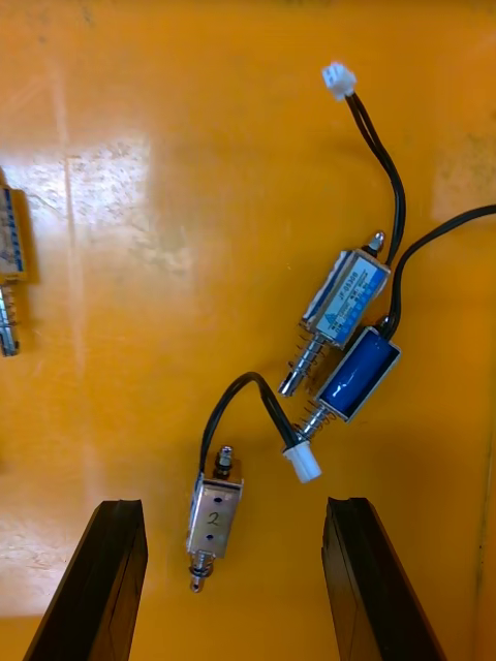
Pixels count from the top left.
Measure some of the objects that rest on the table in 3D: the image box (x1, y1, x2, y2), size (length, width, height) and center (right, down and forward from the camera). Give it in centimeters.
1. small metal solenoid: [278, 231, 391, 397]; [6.0, 1.4, 1.8]; [2.7, -0.5, 13.5] cm
2. small metal solenoid: [187, 445, 243, 593]; [6.1, 1.5, 1.6]; [-1.4, 6.8, 14.4] cm

